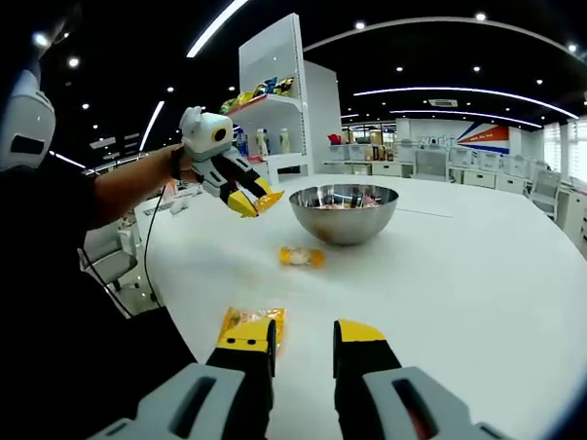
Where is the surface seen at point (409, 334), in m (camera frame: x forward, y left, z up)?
(0.158, -0.114, -0.115)

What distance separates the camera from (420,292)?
0.212 metres

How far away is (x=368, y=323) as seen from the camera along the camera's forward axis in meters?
0.186

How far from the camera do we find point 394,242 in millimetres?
346

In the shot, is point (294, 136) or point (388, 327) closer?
point (388, 327)

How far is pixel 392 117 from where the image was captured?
5291mm

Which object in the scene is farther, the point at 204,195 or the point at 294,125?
the point at 294,125

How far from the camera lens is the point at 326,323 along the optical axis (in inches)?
7.78

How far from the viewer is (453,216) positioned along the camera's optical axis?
42.5 cm

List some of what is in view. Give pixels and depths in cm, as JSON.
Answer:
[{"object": "packet", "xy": [240, 316], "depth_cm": 19.1}]

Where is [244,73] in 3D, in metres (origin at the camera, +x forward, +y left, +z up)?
(1.460, 0.452, 1.308)

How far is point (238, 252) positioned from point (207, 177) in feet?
0.533

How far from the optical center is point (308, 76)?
106.14 inches

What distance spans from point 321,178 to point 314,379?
1152 millimetres

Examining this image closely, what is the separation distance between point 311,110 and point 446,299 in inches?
126.88

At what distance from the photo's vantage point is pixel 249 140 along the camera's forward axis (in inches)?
53.25

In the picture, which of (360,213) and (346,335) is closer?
(346,335)

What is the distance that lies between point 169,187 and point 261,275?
4.026 feet
